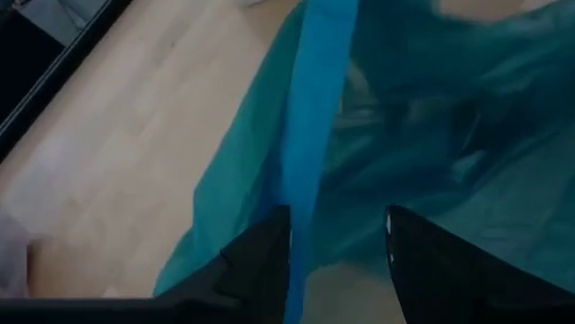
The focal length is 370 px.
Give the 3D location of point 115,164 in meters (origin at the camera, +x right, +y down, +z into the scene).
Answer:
(-0.157, 0.002, 0.350)

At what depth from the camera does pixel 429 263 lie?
7.5cm

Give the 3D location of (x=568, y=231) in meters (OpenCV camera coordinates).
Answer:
(0.122, 0.030, 0.155)

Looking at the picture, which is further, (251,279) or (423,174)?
(423,174)

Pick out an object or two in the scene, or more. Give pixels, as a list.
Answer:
- blue band (294, 224)

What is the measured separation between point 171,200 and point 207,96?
3.85 inches

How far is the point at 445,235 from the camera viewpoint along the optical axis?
82 millimetres

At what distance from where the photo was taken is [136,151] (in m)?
0.342

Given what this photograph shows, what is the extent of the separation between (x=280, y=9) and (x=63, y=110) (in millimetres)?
294

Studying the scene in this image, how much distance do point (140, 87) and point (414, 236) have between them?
1.234ft

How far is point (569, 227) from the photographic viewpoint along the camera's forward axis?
15.5 cm

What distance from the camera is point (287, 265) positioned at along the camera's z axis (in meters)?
0.097

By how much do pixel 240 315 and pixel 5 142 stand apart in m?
0.541

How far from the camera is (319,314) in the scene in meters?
0.193

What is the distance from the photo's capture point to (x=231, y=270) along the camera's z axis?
0.222ft

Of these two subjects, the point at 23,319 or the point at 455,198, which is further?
the point at 455,198

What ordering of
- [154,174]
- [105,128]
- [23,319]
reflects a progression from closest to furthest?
[23,319] < [154,174] < [105,128]

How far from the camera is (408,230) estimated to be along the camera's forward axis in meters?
0.086
